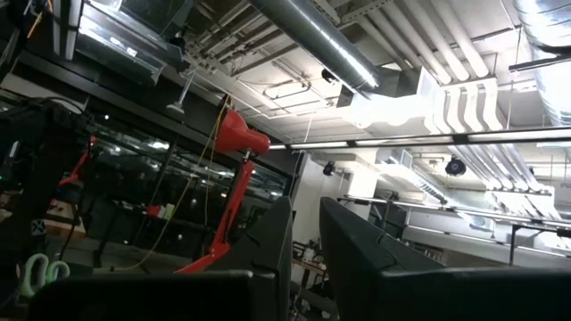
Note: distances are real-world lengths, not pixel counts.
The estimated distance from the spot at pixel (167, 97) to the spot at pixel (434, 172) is 4.64m.
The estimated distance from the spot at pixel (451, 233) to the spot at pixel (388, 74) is 3.67m.
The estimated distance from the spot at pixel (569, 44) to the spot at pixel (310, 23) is 1.53m.
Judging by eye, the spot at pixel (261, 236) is 0.07m from the camera.
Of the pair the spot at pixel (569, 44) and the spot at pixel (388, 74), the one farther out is the spot at pixel (388, 74).
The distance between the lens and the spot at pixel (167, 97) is 4.68m.
